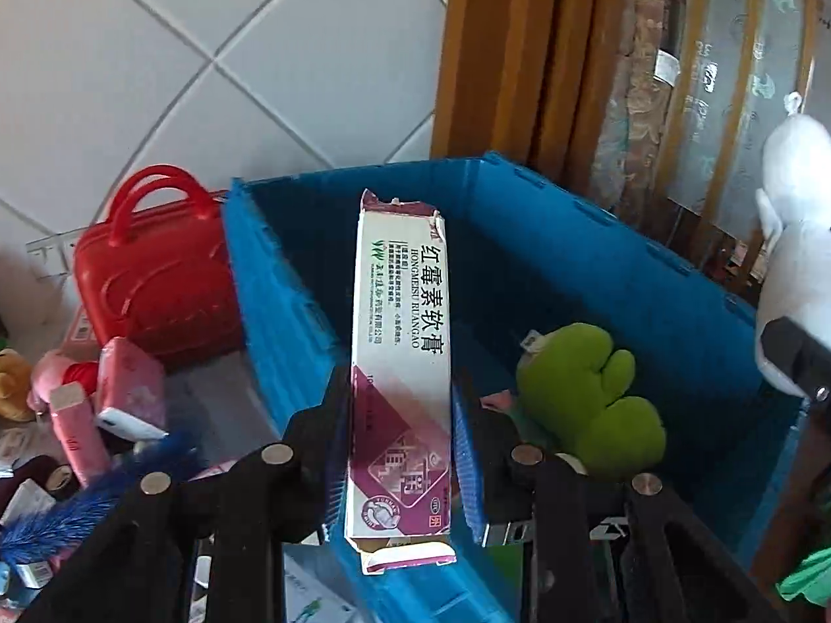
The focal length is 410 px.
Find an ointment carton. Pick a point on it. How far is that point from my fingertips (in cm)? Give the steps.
Where the fingertips would meet: pixel (396, 380), depth ≈ 13.1 cm
Ointment carton: pixel (402, 356), depth ≈ 11.0 cm
Forward = object depth - fingertip depth = 11.0 - 13.1 = -2.1 cm
Right of the fingertips ≈ 0.2 cm
Down from the fingertips ≈ -1.2 cm
Total distance = √(forward² + right² + down²) = √((-2.1)² + 0.2² + (-1.2)²) = 2.4 cm
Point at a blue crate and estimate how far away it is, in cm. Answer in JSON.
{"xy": [630, 251], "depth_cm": 41.6}
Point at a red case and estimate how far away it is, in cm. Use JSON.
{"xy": [155, 277], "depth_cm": 46.1}
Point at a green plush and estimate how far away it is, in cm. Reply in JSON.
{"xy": [590, 402], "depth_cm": 38.4}
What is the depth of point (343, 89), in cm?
70.7
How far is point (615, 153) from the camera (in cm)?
98.3
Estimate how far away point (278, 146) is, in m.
0.703
